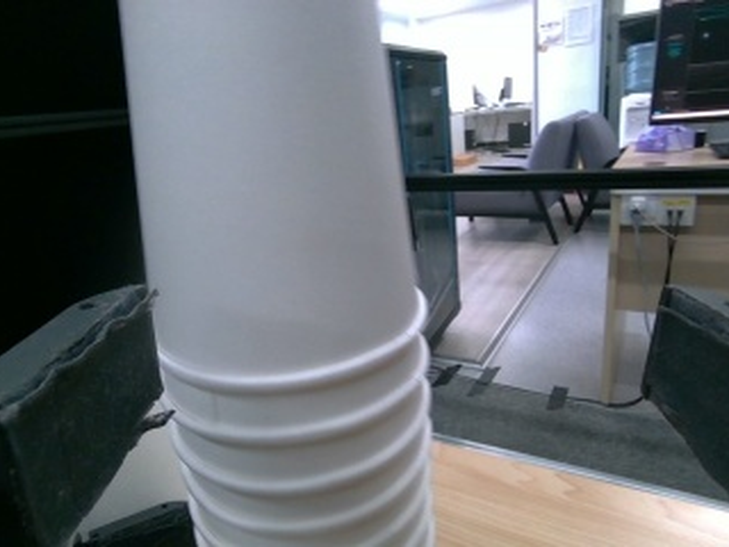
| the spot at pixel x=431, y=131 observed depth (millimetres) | 1791 |
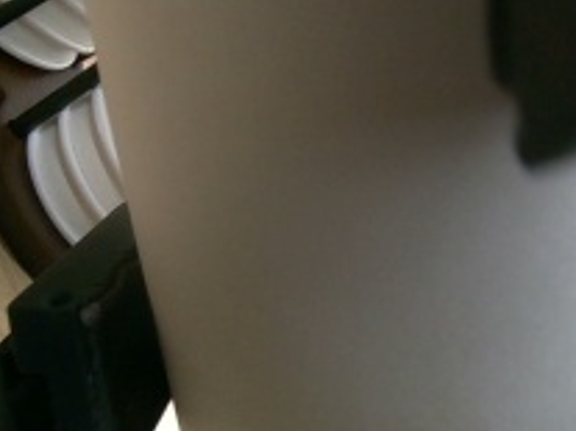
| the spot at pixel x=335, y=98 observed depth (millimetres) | 46 |
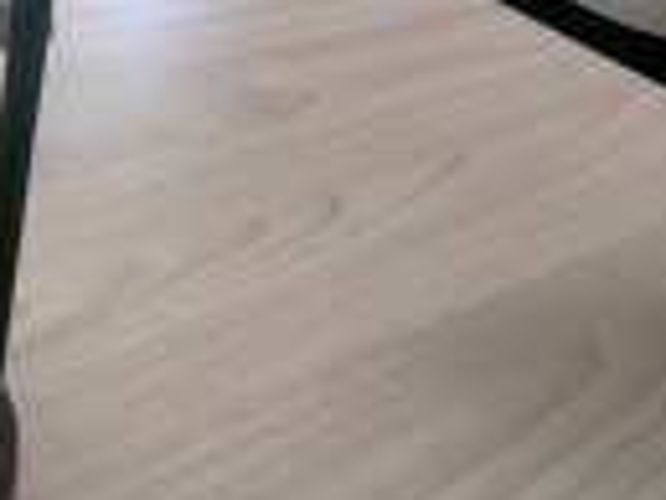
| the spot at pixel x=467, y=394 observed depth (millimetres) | 305 |
